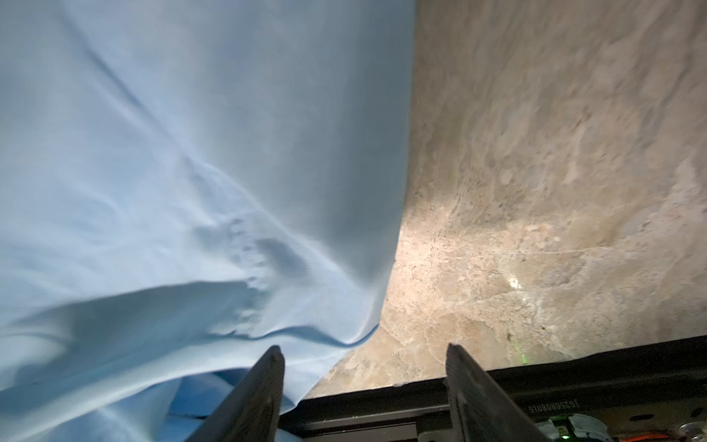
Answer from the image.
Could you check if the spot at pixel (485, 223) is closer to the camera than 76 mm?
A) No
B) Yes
A
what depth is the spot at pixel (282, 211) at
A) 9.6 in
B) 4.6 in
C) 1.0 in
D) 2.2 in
B
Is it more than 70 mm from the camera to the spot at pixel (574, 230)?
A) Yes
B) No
A
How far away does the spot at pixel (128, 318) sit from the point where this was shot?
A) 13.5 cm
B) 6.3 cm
A
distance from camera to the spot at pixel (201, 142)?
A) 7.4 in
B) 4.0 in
B
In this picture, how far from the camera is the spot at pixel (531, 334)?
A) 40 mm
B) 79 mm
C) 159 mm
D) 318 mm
C
